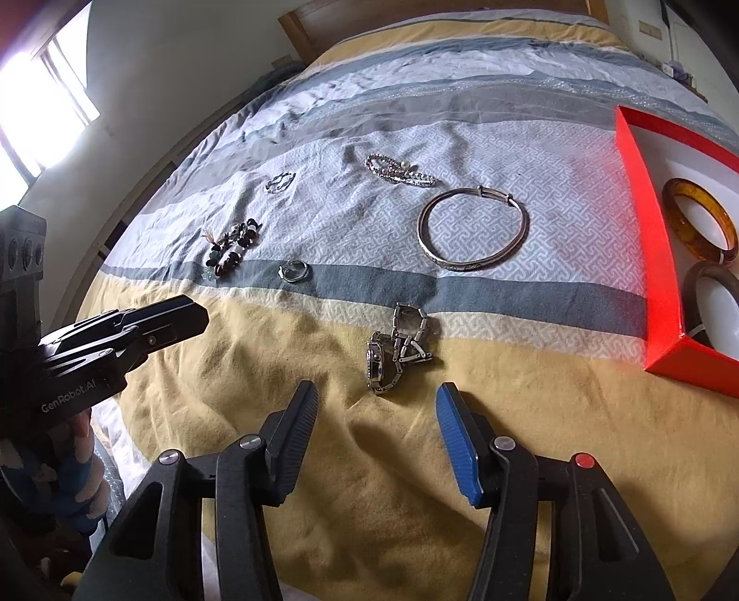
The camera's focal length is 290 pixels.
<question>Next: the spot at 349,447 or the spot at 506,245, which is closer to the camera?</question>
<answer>The closer one is the spot at 349,447.</answer>
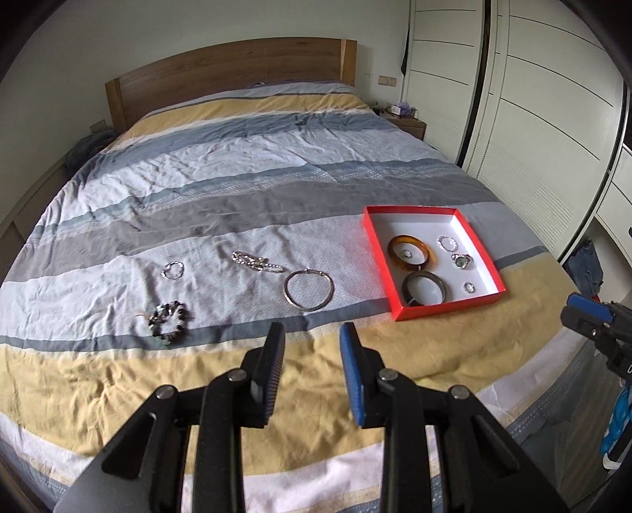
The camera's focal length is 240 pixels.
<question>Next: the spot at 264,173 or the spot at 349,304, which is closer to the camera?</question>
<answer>The closer one is the spot at 349,304.</answer>
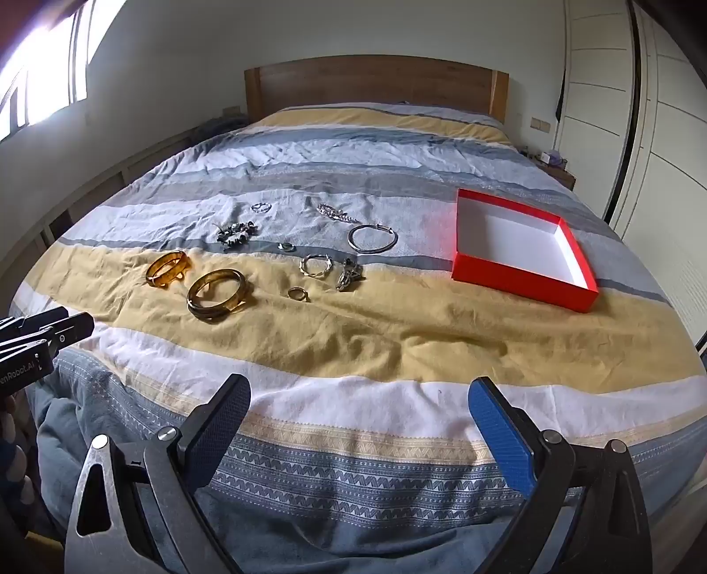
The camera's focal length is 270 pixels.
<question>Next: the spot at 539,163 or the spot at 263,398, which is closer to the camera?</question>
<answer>The closer one is the spot at 263,398.</answer>
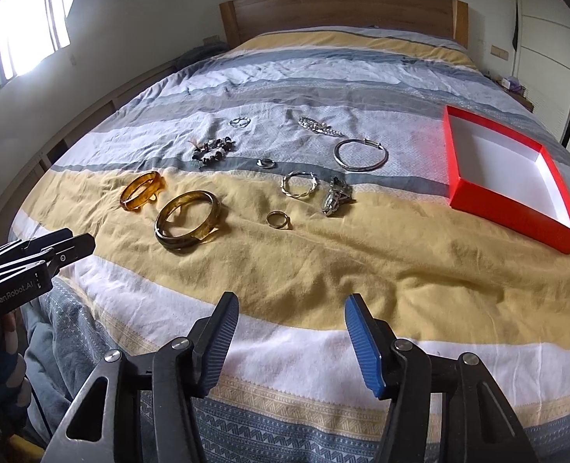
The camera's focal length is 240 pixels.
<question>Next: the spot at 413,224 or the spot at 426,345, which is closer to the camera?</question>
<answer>The closer one is the spot at 426,345.</answer>
